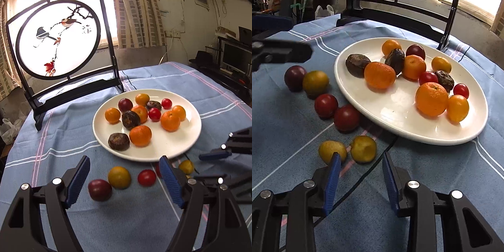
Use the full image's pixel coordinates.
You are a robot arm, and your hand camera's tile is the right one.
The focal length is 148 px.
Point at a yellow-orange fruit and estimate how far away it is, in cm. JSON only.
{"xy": [315, 81], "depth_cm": 19.0}
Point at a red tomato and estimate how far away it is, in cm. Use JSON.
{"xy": [326, 104], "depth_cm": 17.4}
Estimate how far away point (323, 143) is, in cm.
14.2
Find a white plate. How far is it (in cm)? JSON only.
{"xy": [399, 121], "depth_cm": 17.7}
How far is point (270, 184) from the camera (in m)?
0.126
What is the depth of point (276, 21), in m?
0.117
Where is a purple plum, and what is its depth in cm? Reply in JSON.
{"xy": [295, 74], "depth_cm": 19.9}
